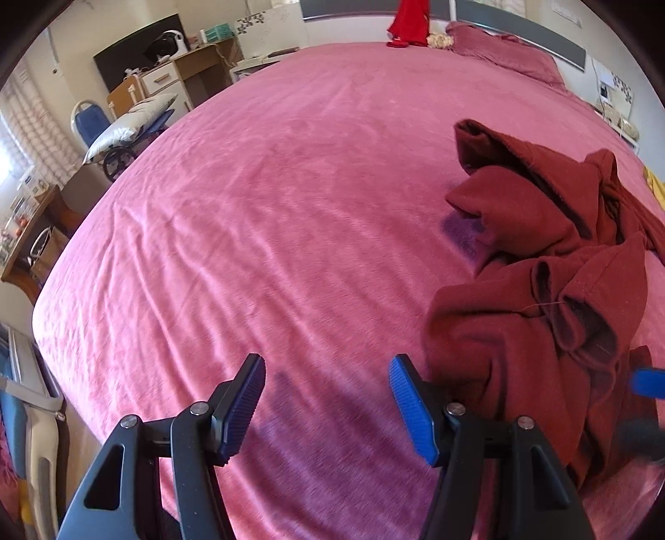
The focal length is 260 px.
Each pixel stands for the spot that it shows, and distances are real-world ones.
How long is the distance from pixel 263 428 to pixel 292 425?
0.061 feet

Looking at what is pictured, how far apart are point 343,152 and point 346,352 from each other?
0.21 m

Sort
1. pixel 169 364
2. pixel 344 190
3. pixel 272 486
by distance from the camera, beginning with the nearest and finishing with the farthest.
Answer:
pixel 272 486
pixel 169 364
pixel 344 190

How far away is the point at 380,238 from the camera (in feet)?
0.62

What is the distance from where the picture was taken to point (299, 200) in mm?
226

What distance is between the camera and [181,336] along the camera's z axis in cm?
17.5

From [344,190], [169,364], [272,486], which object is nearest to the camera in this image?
[272,486]

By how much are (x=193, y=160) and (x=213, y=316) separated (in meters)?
0.29

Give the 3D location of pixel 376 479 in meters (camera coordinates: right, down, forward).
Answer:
(0.025, 0.106, 0.110)

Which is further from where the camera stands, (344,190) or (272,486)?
(344,190)

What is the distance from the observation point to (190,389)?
15.2 centimetres

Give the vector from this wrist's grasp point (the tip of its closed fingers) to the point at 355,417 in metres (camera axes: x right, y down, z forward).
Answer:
(0.015, 0.039, 0.000)

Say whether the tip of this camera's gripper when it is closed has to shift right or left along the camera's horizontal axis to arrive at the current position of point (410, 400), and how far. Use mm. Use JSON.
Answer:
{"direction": "right", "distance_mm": 30}

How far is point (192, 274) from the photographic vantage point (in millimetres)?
204

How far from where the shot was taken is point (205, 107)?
526 millimetres

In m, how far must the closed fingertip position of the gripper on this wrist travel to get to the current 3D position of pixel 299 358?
0.03

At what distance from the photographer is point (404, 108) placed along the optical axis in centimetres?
31.0

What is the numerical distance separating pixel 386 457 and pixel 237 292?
0.15 m

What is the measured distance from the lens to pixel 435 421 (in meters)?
0.07

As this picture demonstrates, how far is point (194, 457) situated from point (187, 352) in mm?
136

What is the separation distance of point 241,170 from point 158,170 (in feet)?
0.73

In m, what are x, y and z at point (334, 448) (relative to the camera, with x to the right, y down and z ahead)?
(0.002, 0.091, 0.123)

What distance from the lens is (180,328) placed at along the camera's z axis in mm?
179

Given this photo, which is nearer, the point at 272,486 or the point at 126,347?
the point at 272,486

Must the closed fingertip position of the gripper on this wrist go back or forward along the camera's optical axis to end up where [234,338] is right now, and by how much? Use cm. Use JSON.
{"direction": "forward", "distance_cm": 3.7}

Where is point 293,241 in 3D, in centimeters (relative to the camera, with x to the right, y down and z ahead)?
(-2.9, -3.5, 20.1)

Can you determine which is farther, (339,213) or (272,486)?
(339,213)
